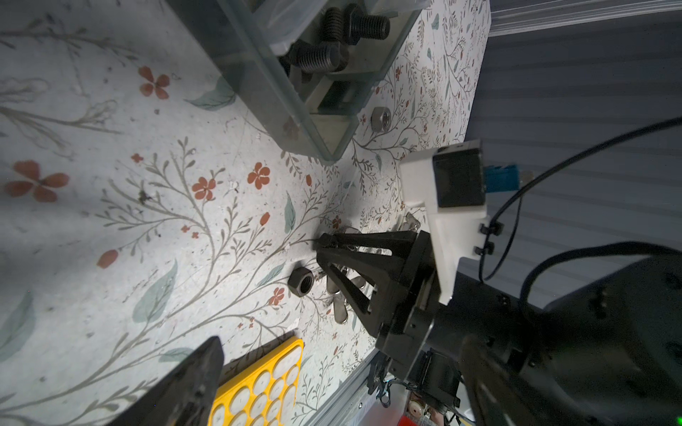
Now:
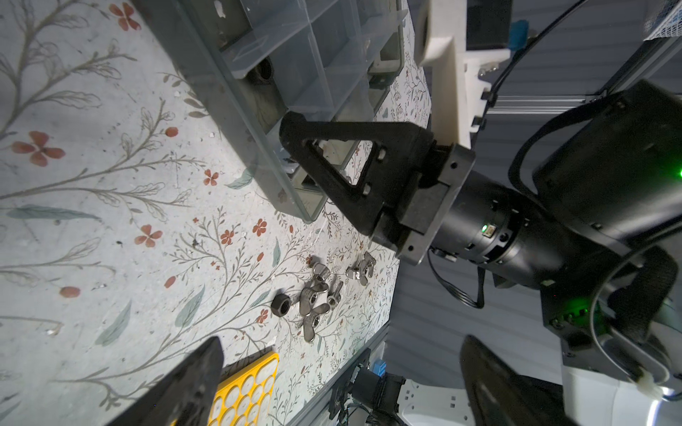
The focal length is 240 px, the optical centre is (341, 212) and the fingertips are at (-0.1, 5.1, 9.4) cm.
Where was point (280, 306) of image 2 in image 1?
[299, 284]
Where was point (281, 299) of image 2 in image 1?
[301, 275]
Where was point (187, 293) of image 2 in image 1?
[145, 273]
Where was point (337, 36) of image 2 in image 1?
out of view
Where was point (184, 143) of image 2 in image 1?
[78, 4]
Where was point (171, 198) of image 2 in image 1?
[74, 115]
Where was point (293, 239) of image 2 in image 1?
[313, 195]
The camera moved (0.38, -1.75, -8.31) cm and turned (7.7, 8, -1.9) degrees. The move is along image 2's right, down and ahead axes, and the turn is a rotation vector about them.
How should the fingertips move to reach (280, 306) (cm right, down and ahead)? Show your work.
In image 1: (299, 284)
Lens distortion: small
Without the rotation = (299, 284) rotated by (-7.7, -8, 1.9) degrees = (257, 322)
Disparity in x = 257 − 280 = -23 px
Pixels from centre = 257 − 341 = -84 px
Depth = (focal length × move right − pixels from centre × move ahead) ÷ disparity = (240 × 0.38 − (-84) × (-8.31)) ÷ (-23) = (91.2 − 698.04) ÷ (-23) = -606.84 ÷ (-23) = 26.4 cm
Right of the camera ≈ -6.8 cm
Down from the camera ≈ 9.7 cm
From the fingertips = (right, down, depth) − fingertips = (-6.8, 9.7, 26.4) − (-0.1, 5.1, 9.4) = (-6.7, 4.6, 17.0) cm
Is that point where the fingertips would close? no
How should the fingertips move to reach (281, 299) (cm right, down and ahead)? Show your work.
In image 1: (301, 275)
Lens distortion: small
Without the rotation = (301, 275) rotated by (-7.7, -8, 1.9) degrees = (260, 312)
Disparity in x = 260 − 281 = -21 px
Pixels from centre = 260 − 341 = -81 px
Depth = (focal length × move right − pixels from centre × move ahead) ÷ disparity = (240 × 0.38 − (-81) × (-8.31)) ÷ (-21) = (91.2 − 673.11) ÷ (-21) = -581.91 ÷ (-21) = 27.7 cm
Right of the camera ≈ -6.9 cm
Down from the camera ≈ 9.4 cm
From the fingertips = (right, down, depth) − fingertips = (-6.9, 9.4, 27.7) − (-0.1, 5.1, 9.4) = (-6.8, 4.3, 18.3) cm
Is that point where the fingertips would close? no
